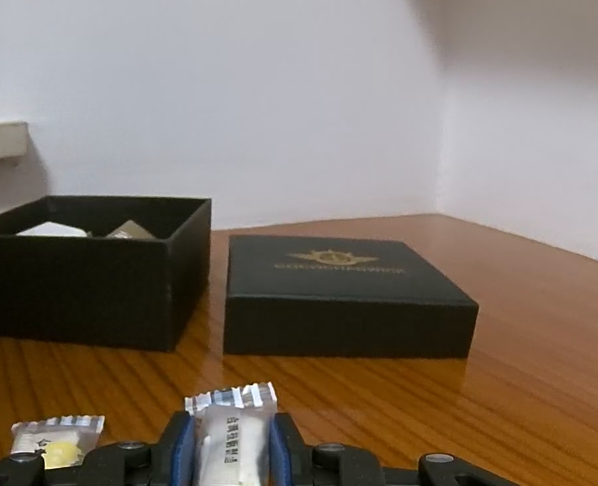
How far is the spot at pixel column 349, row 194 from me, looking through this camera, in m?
approximately 0.607 metres

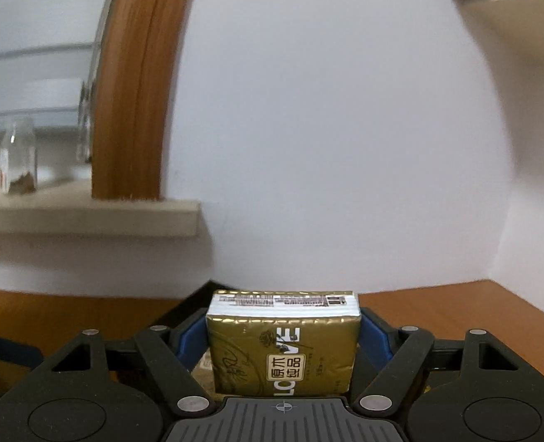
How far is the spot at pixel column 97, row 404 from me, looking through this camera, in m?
approximately 0.049 metres

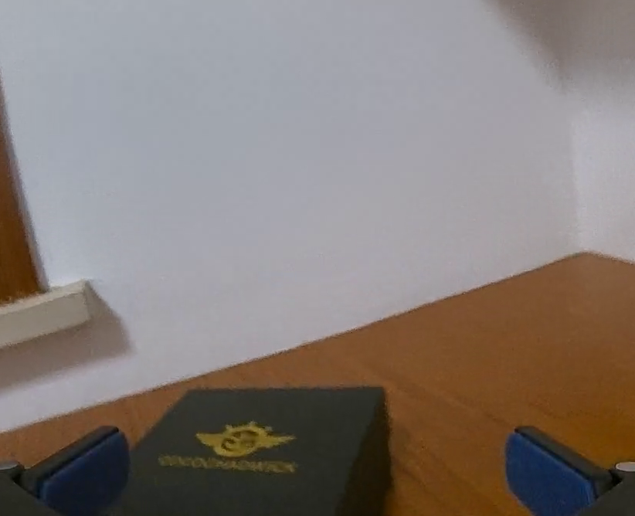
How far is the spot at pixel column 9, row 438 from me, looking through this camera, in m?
approximately 0.445 metres

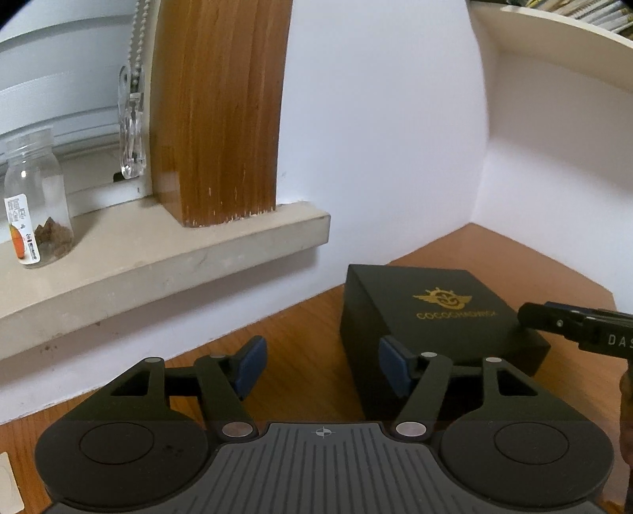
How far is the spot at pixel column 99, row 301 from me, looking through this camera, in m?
approximately 0.132 metres

